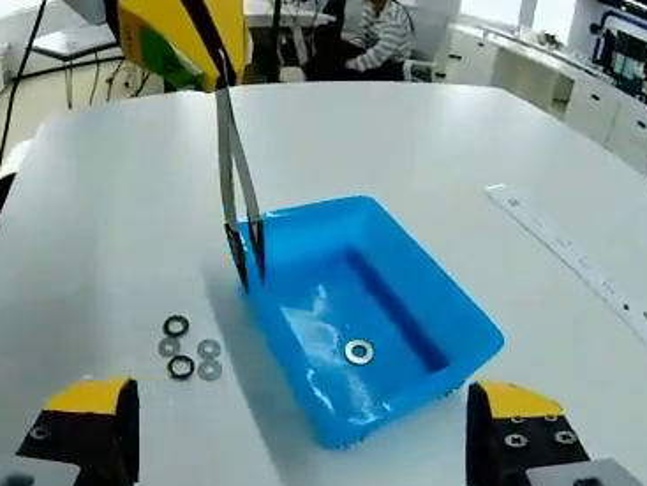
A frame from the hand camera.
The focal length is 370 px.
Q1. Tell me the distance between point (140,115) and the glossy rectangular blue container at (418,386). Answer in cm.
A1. 55.6 centimeters.

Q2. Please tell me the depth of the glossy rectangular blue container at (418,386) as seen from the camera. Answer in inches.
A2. 7.0 inches.

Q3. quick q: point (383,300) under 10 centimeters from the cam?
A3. No.

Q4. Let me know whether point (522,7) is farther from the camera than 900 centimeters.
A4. No.

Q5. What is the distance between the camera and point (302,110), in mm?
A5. 591 millimeters.

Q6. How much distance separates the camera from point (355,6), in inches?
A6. 86.8 inches.

